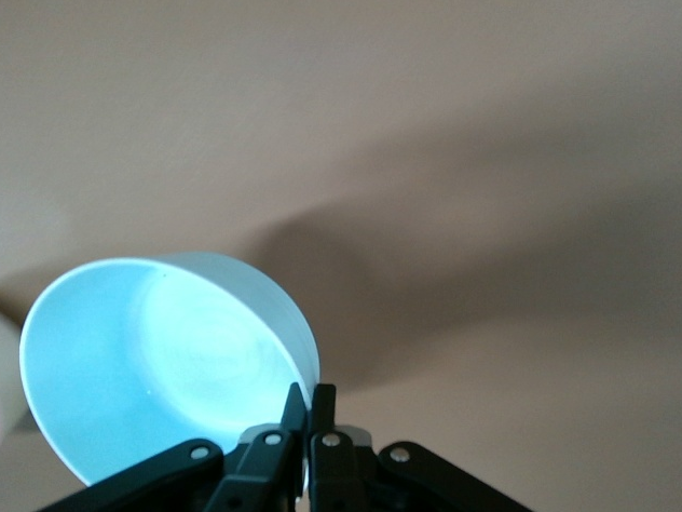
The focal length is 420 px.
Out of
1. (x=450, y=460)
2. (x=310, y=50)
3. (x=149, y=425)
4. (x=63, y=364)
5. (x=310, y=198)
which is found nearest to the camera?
(x=63, y=364)

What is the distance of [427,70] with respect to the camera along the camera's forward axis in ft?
0.70

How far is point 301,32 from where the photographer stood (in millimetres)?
215

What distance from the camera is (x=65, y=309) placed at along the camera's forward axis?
15.4cm

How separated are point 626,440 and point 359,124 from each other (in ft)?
0.83

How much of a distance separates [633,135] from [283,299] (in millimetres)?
193

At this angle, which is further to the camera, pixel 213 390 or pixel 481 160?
pixel 481 160

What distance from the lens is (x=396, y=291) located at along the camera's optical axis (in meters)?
0.25

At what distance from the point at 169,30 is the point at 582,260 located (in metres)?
0.26

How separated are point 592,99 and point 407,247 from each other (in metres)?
0.12

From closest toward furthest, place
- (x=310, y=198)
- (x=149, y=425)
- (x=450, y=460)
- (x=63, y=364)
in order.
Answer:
(x=63, y=364) < (x=149, y=425) < (x=310, y=198) < (x=450, y=460)

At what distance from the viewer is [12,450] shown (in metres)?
0.34

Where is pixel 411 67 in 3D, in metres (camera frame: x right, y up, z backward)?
(0.036, 0.097, -0.213)

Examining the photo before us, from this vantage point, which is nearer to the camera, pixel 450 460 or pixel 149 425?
pixel 149 425

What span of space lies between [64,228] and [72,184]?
3.1 cm

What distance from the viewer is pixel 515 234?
229 mm

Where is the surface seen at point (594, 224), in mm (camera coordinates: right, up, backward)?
(136, 17, -222)

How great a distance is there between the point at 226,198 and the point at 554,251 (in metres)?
0.19

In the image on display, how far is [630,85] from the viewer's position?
0.662ft

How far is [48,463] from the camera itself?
1.096ft

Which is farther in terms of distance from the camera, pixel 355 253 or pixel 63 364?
pixel 355 253

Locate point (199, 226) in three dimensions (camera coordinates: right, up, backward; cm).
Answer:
(-8.7, 1.8, -25.6)

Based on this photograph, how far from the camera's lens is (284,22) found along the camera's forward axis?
21.5 centimetres
